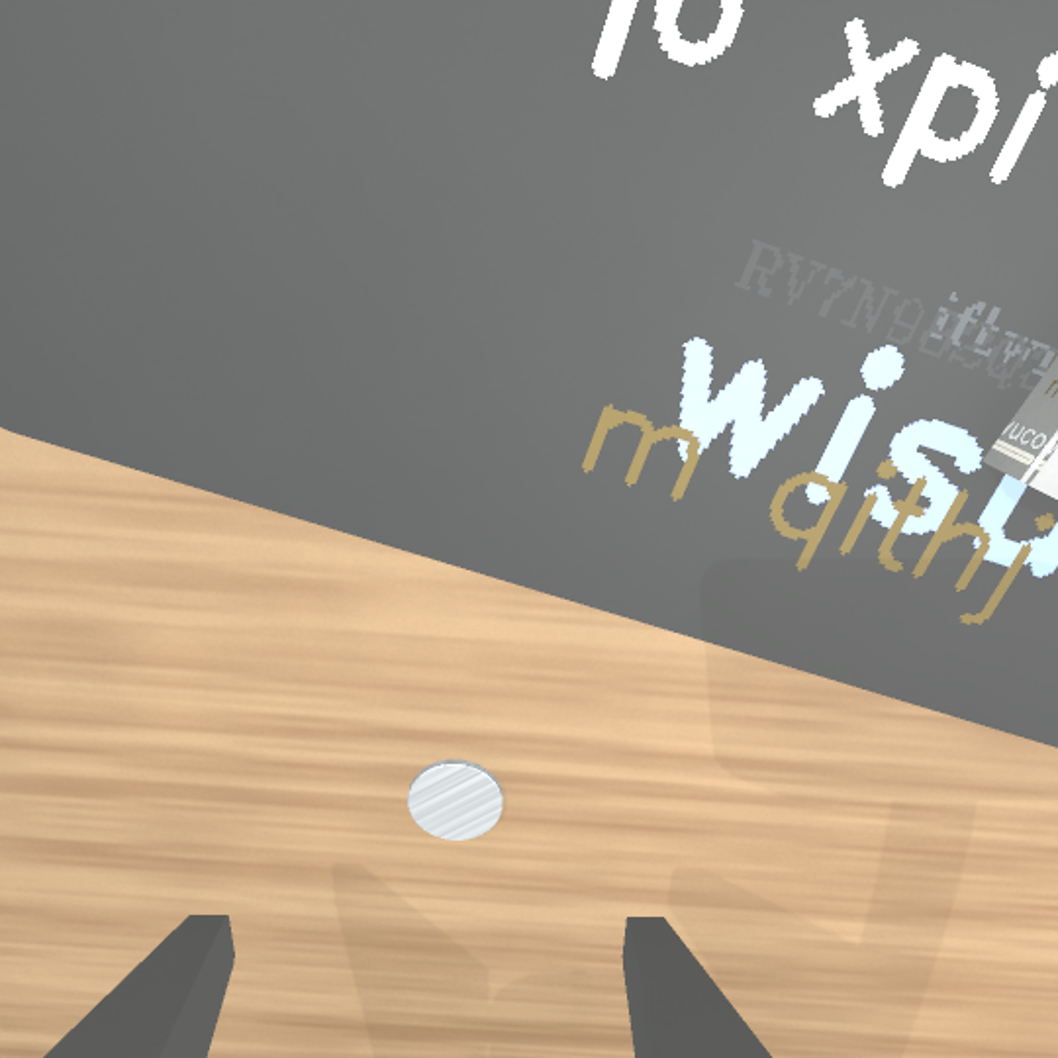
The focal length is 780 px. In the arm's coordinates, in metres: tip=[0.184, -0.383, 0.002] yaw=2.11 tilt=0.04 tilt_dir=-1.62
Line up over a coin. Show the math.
Coin: pixel (455, 800)
Where the gripper would land: (445, 813)
Error right in the picture ≈ 0.003 m
Error up in the picture ≈ 0.004 m
Picture right, in the arm's axes = (cos(yaw), sin(yaw)) = (cos(2.11), sin(2.11)) = (-0.513, 0.858)
Picture up, in the arm's axes = (-sin(yaw), cos(yaw)) = (-0.858, -0.513)
Move = error right × picture right + error up × picture up = 0.003 × (-0.513, 0.858) + 0.004 × (-0.858, -0.513) = (-0.005, 0.001) m
New position = tip + move = (0.184, -0.383) + (-0.005, 0.001) = (0.179, -0.382) m
Length of the move = √((-0.005)² + 0.001²) = 0.005 m
Lined up already (within 0.02 m)? 0.005 < 0.02, so yes
